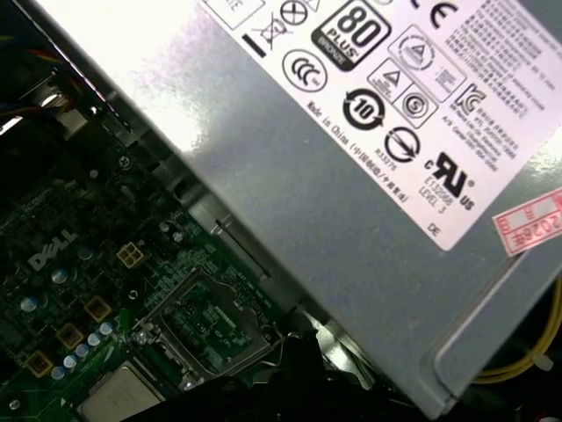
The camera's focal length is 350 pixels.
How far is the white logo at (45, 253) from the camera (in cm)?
17.5
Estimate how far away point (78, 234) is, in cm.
18.2
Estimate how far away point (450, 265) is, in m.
0.054
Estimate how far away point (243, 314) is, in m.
0.187
